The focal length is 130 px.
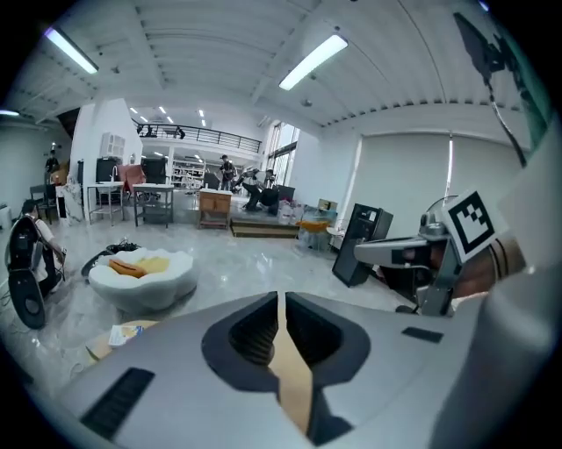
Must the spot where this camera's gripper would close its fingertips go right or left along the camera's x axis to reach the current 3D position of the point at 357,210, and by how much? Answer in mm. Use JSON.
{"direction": "right", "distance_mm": 1024}

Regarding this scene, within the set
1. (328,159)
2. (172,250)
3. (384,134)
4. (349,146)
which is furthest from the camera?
(328,159)

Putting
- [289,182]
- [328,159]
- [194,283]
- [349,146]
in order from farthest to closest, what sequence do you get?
[289,182], [328,159], [349,146], [194,283]

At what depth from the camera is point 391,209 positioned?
1.97 meters

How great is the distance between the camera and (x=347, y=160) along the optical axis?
8.526 ft

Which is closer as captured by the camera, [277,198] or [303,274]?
[303,274]

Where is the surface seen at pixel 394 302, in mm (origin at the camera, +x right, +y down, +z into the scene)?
(1600, 1087, 1356)

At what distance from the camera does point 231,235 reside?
8.498 ft

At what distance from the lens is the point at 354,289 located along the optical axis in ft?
5.20

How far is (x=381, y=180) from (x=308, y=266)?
84.01 inches

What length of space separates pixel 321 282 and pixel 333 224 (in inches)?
58.89

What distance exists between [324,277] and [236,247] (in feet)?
4.79

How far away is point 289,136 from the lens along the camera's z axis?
563.3cm

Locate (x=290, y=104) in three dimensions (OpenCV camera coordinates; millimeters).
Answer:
(224, -2728, 2399)

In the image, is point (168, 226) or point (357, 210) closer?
point (357, 210)

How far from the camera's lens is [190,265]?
1.02m

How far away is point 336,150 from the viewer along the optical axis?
112.16 inches

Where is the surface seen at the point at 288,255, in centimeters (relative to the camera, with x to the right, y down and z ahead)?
(14.1, 53.8, 226.6)

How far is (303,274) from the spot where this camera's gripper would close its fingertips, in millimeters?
1829

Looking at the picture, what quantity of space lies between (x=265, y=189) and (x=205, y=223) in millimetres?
1876

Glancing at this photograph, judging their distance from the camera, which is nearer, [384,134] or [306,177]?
[384,134]

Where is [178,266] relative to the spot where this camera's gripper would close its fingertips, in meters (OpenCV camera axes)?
(-0.877, 0.302, 0.838)

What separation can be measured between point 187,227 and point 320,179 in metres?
3.40

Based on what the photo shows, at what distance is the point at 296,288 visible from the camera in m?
1.46

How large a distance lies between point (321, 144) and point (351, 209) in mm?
2051

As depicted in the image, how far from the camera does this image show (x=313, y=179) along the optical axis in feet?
11.92

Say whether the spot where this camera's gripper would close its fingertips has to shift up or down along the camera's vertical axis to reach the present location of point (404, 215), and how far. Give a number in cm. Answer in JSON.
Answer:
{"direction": "up", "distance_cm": 21.3}
